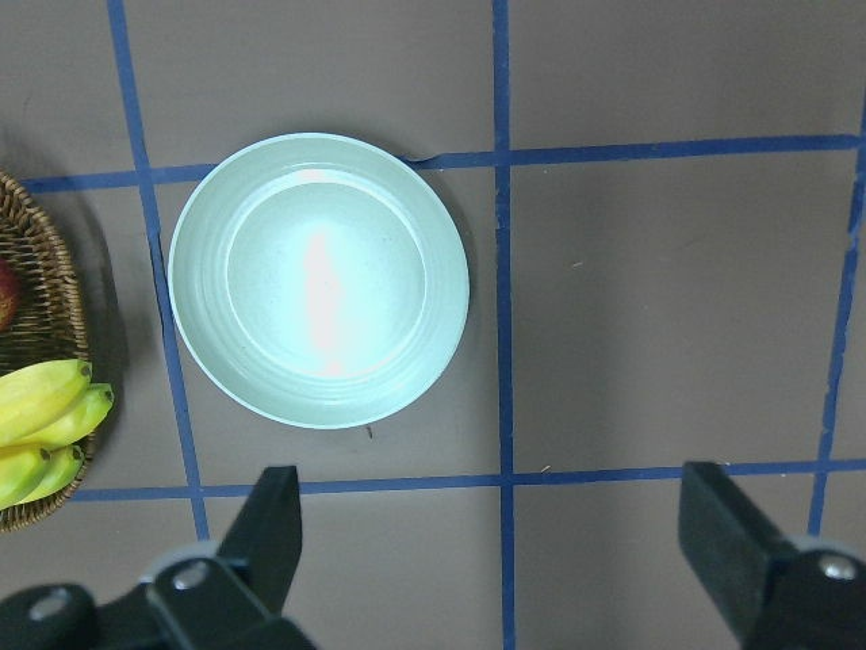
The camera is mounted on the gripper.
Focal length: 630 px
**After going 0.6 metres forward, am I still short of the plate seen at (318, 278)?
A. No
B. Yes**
A.

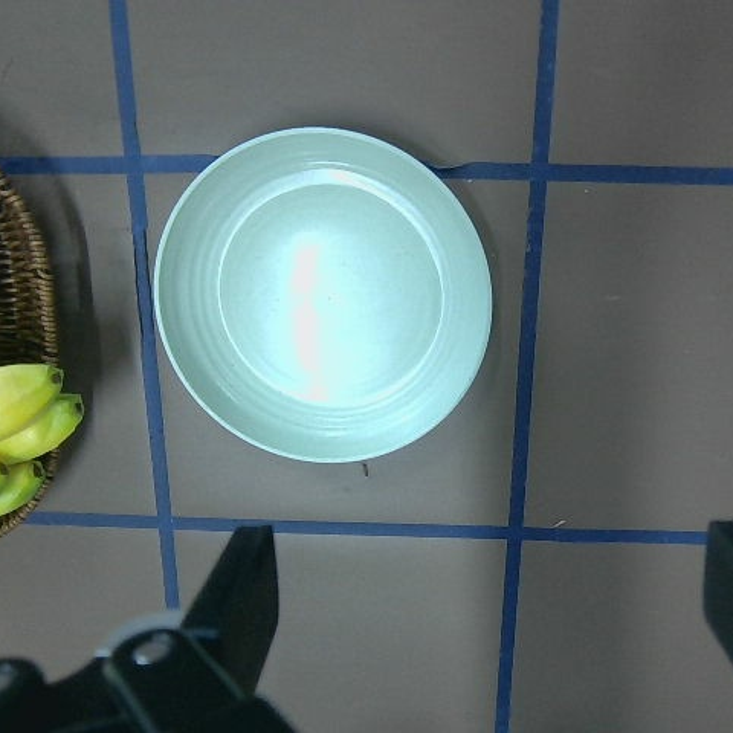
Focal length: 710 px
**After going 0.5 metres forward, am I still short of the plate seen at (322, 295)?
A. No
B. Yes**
A.

